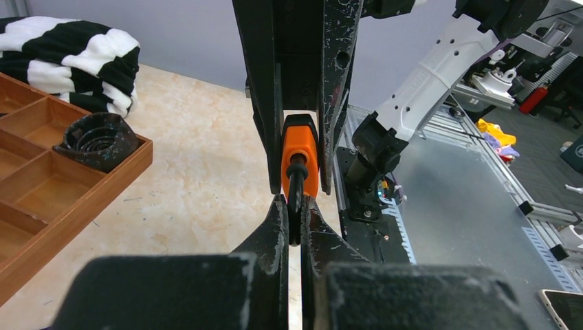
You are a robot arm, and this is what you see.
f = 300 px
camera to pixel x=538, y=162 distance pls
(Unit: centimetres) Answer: 312.1
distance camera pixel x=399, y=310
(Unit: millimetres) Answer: 31
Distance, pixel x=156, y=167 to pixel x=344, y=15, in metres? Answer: 0.416
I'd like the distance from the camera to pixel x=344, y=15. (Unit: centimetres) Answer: 16.2
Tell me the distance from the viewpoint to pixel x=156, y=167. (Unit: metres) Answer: 0.480
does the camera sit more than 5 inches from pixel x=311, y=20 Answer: yes
